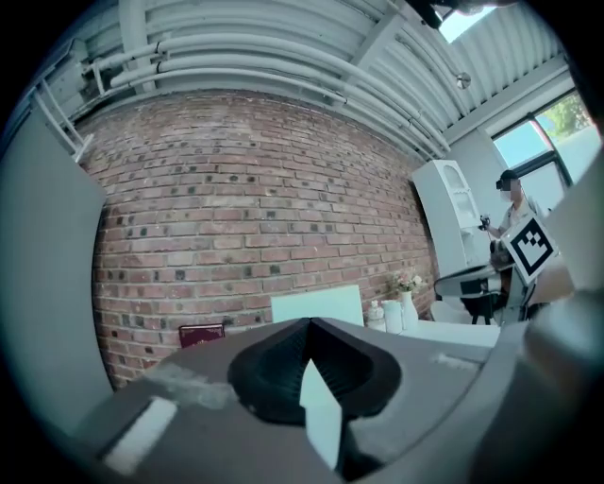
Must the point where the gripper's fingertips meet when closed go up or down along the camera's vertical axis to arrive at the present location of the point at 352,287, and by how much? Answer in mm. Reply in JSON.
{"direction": "down", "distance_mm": 63}

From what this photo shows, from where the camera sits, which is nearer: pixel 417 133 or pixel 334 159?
pixel 334 159

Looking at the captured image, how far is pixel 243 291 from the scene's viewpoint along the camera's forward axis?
49.0 cm

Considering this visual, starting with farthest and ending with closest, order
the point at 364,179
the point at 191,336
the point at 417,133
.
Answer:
the point at 417,133 > the point at 364,179 > the point at 191,336

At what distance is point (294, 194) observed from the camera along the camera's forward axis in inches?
26.05

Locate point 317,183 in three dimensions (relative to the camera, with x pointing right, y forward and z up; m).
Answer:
(0.063, 0.727, 0.330)

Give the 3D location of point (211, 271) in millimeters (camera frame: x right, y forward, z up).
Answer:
(-345, 464, -97)

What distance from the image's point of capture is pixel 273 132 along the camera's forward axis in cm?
71.0

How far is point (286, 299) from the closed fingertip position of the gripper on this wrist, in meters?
0.218

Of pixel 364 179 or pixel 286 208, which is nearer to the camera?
pixel 286 208

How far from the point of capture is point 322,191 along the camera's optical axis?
72.5cm

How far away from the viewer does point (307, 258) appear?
0.610m

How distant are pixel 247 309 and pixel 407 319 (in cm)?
74.8

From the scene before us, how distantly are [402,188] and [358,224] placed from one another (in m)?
0.757

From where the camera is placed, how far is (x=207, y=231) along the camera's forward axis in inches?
19.16

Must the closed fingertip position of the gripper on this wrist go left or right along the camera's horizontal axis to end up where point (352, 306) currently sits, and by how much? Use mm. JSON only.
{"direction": "right", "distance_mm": 118}

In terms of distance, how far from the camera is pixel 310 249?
2.046ft

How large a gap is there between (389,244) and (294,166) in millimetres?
726

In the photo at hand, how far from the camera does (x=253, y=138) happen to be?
25.71 inches

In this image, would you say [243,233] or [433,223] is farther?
[433,223]

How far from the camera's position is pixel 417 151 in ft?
5.333

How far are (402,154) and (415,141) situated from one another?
13.59 inches

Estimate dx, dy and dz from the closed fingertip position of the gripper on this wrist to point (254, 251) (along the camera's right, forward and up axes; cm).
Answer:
(-20.9, 42.7, 2.8)

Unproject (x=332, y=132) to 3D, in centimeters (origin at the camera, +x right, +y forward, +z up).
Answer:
(20.4, 91.1, 85.7)

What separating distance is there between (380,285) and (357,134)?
1244mm

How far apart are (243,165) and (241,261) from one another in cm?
45.4

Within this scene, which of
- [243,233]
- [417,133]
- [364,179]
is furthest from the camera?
[417,133]
